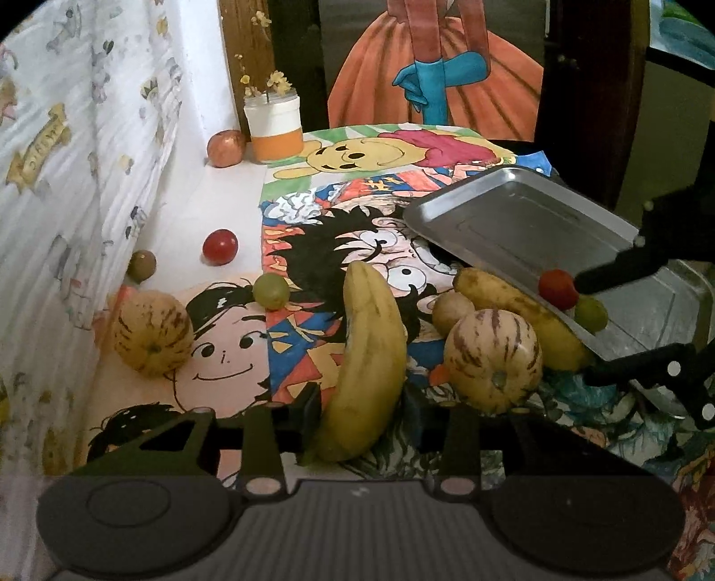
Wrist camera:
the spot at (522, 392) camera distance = 13.7 cm
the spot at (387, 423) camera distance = 14.5 cm
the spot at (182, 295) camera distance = 24.3 cm
